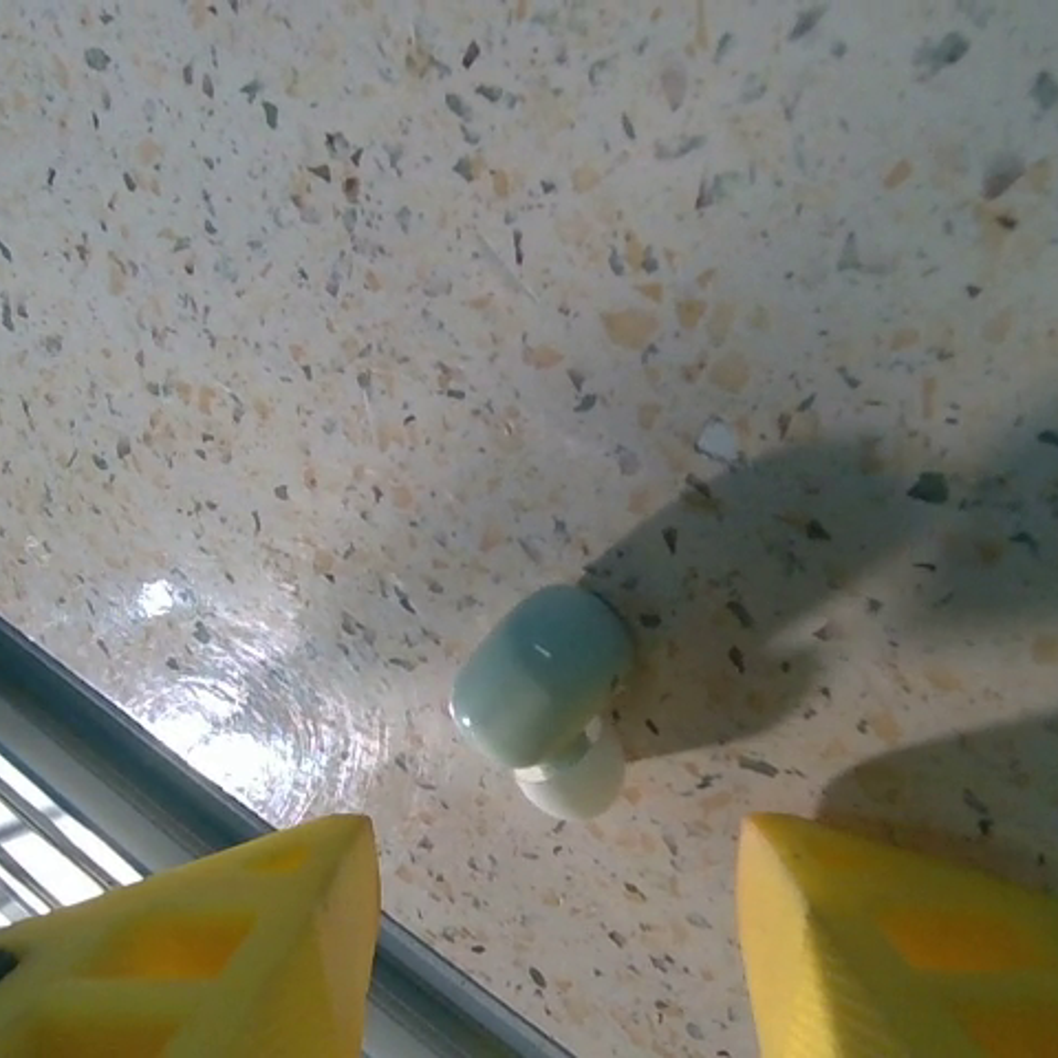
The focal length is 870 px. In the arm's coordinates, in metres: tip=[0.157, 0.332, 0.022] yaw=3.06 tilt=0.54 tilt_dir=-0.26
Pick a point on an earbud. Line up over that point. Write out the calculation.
Earbud: pixel (545, 688)
Where the gripper would land: (585, 822)
Gap right in the picture ≈ -0.001 m
Gap up in the picture ≈ 0.021 m
Picture right, in the arm's axes = (cos(yaw), sin(yaw)) = (cos(3.06), sin(3.06)) = (-0.997, 0.082)
Picture up, in the arm's axes = (-sin(yaw), cos(yaw)) = (-0.082, -0.997)
Move = gap right × picture right + gap up × picture up = -0.001 × (-0.997, 0.082) + 0.021 × (-0.082, -0.997) = (-0.001, -0.021) m
Target = tip + move = (0.157, 0.332) + (-0.001, -0.021) = (0.156, 0.311) m
Length of the move = √((-0.001)² + (-0.021)²) = 0.021 m
Lined up to begin with (within 0.02 m)? 0.021 ≥ 0.02, so no
